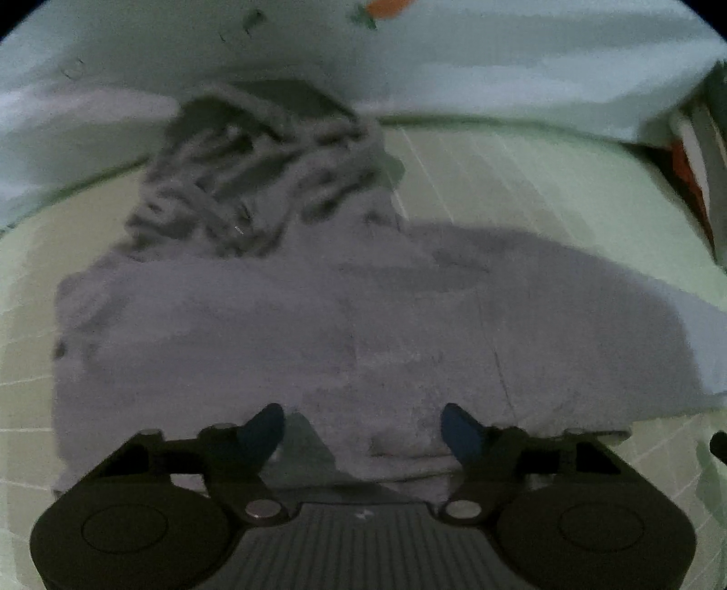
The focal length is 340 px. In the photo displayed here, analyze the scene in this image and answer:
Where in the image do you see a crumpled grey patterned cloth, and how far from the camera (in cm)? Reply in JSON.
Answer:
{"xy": [254, 172], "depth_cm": 26.9}

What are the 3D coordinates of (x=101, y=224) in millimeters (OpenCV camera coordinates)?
(-279, -101, 260)

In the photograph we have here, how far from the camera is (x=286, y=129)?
299 mm

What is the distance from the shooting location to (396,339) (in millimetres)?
197

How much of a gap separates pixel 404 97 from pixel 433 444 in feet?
1.134

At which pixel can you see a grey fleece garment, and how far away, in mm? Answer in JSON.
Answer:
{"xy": [318, 327], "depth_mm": 198}

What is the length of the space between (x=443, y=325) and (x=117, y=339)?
0.691 ft

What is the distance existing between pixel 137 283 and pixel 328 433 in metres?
0.167

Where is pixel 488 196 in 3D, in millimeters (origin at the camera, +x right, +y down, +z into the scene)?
(110, -117, 289)

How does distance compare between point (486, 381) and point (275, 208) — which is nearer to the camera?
point (486, 381)

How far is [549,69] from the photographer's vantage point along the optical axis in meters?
0.271

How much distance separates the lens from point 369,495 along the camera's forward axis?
0.490 feet

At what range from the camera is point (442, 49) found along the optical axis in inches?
10.11

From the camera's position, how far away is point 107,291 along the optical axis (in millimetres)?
192

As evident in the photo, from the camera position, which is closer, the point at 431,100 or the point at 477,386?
the point at 477,386

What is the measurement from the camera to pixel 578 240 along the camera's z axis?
271 millimetres

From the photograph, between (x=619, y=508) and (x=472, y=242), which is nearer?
(x=619, y=508)

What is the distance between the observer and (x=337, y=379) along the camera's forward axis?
18.4 cm

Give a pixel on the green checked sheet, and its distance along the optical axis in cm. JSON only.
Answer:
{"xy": [522, 182], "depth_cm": 30.9}

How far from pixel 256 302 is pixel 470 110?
330mm
